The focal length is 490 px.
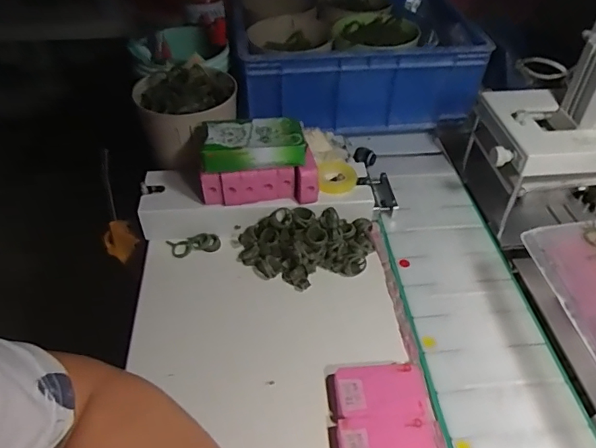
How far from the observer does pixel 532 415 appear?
39.1 cm

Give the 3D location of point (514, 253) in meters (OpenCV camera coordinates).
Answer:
(0.237, 0.032, 0.530)

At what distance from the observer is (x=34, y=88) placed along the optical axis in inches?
46.74

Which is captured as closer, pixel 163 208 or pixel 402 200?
pixel 163 208

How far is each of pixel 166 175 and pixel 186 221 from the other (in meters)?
0.07

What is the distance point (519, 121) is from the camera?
0.51 meters

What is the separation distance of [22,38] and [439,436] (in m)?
1.09

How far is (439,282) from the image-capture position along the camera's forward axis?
492mm

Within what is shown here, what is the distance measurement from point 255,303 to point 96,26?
0.77 metres

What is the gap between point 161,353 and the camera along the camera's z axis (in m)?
0.50

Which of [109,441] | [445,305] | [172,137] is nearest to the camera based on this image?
[109,441]

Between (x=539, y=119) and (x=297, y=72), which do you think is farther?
(x=297, y=72)

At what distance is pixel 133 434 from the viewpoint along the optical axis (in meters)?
0.30

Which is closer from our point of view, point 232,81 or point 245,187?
point 245,187

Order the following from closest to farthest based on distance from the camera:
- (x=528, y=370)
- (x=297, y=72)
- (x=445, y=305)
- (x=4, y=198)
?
(x=528, y=370), (x=445, y=305), (x=297, y=72), (x=4, y=198)

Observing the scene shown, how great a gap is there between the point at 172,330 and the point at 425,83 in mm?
445

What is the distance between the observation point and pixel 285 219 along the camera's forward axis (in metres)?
0.52

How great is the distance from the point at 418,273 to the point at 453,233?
0.250 feet

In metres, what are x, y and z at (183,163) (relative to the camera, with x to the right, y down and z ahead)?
(-0.132, -0.069, 0.558)

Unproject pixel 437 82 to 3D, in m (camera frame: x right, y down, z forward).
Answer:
(0.185, -0.188, 0.645)

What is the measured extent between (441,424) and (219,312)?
0.790 feet

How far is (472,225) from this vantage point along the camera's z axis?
0.55 m

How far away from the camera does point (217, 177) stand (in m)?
0.48
